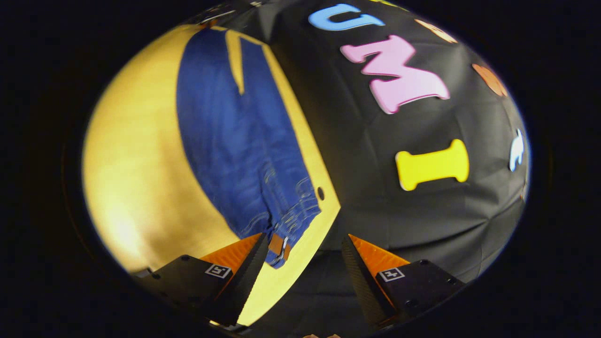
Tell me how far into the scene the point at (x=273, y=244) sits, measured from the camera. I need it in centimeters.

23.3 cm.

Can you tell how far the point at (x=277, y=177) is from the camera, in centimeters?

32.3 cm.

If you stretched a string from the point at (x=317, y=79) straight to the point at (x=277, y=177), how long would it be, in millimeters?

441 mm.

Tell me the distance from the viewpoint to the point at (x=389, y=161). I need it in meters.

0.430 m.

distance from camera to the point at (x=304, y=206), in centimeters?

37.1 cm.

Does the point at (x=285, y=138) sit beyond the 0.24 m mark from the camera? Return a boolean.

True

